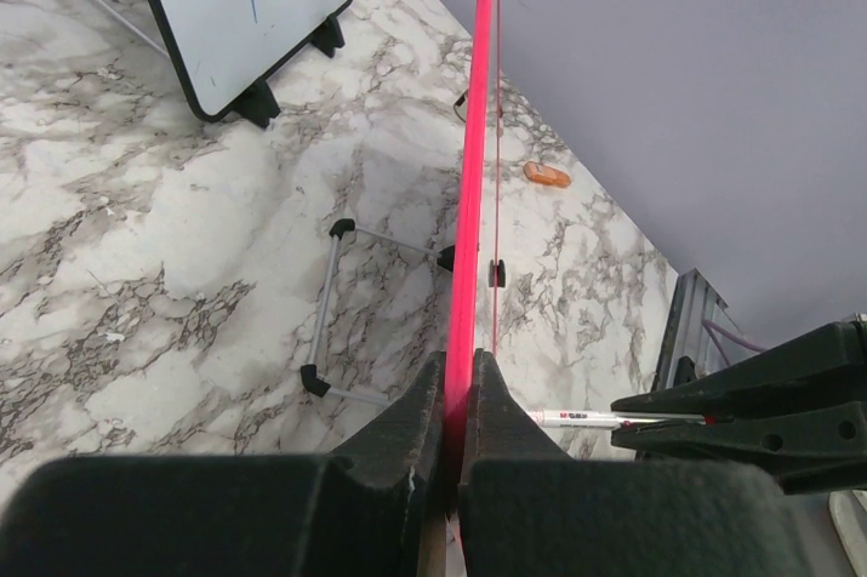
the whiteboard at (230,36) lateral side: Left
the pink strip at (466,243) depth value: 13cm
